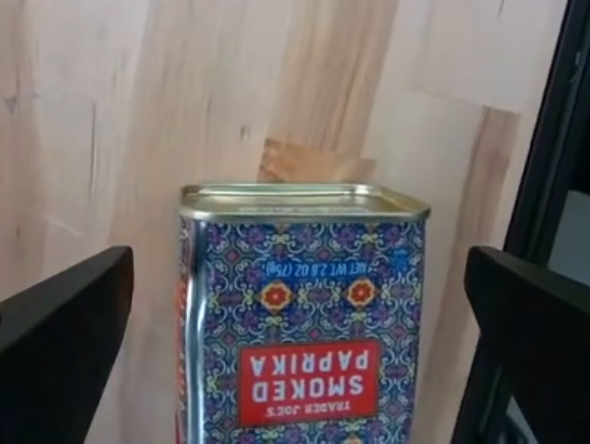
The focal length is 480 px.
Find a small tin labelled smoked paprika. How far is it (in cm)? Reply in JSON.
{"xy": [301, 314], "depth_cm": 12.1}
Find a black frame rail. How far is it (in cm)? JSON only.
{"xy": [561, 162], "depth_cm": 17.9}
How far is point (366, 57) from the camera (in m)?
0.161
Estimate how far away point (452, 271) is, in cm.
17.8
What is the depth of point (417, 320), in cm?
13.0
